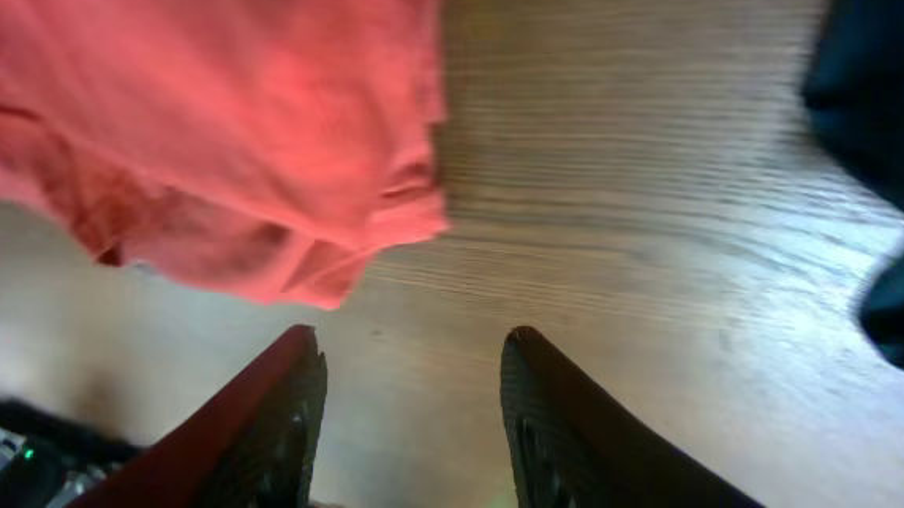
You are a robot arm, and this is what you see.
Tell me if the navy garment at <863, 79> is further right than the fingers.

yes

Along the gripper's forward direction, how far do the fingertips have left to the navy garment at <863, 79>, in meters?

0.053

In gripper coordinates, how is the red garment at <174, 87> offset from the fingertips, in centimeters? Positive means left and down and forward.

6.6, -4.6, 7.1

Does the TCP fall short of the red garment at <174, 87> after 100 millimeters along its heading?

no

